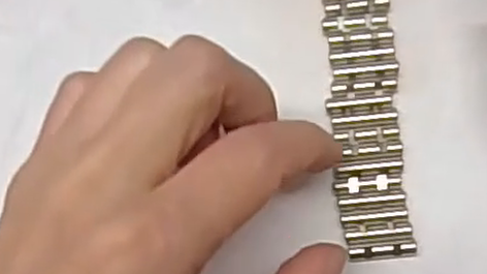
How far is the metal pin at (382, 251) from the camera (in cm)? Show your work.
Endpoints: (348, 254), (417, 249)
Actual size ≈ 2.1 cm
Size in pixels = √((417 − 348)² + (254 − 249)²) = 69 px
Focal length ≈ 740 px
Distance from the camera = focal length × actual size / size in pixels = 740 × 2.1 / 69 = 22.5 cm
